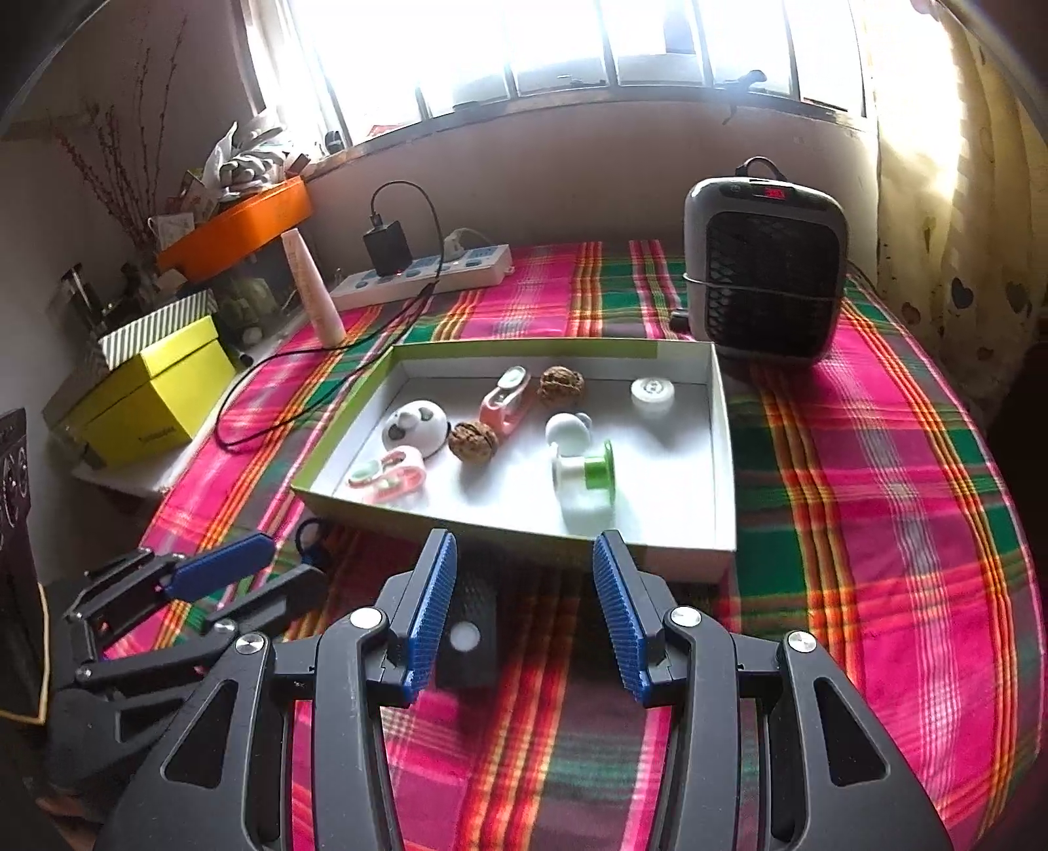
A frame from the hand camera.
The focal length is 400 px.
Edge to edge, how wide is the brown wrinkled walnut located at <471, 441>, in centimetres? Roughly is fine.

3

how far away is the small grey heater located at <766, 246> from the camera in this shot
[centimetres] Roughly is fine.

20

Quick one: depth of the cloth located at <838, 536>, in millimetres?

159

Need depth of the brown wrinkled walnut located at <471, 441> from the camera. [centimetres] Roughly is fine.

23

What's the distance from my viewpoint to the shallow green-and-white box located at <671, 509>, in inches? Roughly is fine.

8

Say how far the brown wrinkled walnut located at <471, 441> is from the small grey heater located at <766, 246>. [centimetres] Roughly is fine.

22

